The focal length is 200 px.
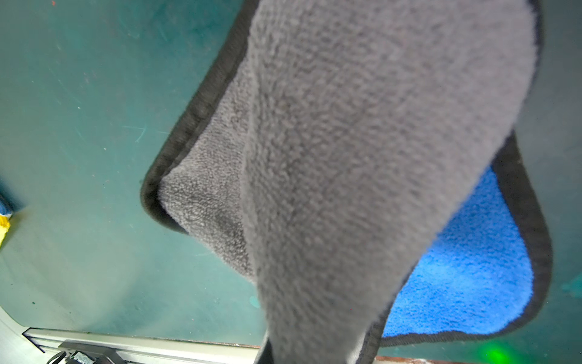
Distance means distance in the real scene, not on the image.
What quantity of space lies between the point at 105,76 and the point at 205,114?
0.092 meters

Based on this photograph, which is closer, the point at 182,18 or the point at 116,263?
the point at 182,18

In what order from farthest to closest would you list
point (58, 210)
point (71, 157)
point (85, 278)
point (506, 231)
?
point (85, 278)
point (58, 210)
point (71, 157)
point (506, 231)

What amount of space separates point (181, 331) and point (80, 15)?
27.5 cm

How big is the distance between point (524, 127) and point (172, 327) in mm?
327

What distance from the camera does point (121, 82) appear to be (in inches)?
4.94

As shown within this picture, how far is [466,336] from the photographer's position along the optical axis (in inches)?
4.56

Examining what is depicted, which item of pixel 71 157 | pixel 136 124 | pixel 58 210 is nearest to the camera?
pixel 136 124

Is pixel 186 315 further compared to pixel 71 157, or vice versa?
pixel 186 315

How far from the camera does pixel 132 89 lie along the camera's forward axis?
0.125m

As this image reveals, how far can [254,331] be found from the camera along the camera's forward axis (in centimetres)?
18.9

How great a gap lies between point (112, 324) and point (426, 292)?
0.403 m

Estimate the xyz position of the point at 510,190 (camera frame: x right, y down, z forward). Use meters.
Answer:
(0.089, 0.004, 0.082)

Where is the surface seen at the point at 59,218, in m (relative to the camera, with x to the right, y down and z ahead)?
(-0.243, 0.037, 0.214)

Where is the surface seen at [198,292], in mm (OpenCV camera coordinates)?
(-87, 98, 192)

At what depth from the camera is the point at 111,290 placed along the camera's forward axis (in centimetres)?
24.6

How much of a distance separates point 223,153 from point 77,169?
171 millimetres

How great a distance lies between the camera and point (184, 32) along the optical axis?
101 mm

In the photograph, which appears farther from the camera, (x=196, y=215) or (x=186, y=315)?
(x=186, y=315)

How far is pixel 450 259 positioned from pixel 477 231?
0.018 m

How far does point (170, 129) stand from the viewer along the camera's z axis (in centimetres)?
12.6

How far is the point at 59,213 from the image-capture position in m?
0.211

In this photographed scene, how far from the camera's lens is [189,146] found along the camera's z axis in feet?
0.313
